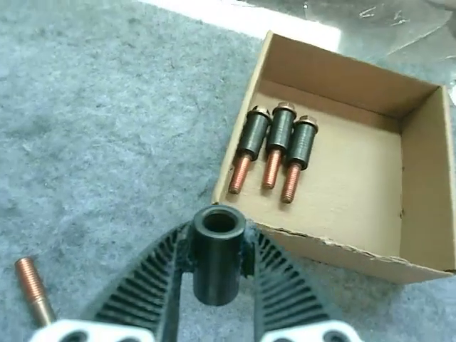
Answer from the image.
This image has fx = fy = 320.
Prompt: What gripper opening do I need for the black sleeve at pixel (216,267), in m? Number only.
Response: 0.019

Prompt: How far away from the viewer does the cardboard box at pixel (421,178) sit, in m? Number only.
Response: 0.243

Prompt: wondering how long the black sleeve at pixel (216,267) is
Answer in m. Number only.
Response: 0.039

